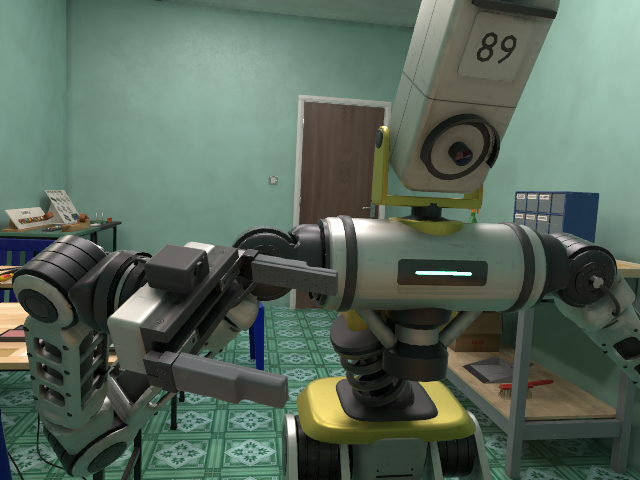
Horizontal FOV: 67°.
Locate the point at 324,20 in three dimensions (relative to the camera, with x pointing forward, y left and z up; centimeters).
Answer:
(463.8, -4.3, 209.1)

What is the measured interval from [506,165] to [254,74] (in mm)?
2527

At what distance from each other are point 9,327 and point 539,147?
2780 mm

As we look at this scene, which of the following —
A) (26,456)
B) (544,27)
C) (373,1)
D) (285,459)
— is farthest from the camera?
(373,1)

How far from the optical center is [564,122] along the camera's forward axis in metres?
2.676

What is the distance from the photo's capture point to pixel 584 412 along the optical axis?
212.1cm

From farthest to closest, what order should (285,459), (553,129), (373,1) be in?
(373,1), (553,129), (285,459)

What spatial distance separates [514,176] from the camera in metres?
3.154

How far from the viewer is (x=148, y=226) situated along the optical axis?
4.582 m

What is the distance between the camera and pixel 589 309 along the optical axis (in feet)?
2.250

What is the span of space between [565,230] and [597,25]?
1139 mm

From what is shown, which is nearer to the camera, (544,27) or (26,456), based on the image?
(544,27)

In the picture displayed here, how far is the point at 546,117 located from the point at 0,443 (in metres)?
2.976

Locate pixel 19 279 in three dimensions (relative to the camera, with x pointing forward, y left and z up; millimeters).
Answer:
(378, 233, -31)

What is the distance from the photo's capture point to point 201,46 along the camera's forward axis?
4.492 m

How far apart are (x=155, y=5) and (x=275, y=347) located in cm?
323.6

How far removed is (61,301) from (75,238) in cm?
5.8

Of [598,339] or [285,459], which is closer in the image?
[598,339]

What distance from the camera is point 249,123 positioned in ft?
15.185

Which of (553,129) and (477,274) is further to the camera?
(553,129)

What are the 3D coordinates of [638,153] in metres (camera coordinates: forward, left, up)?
(2.166, -1.417, 0.385)

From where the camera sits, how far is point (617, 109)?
7.537 feet

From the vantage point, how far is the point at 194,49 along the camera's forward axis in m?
4.485
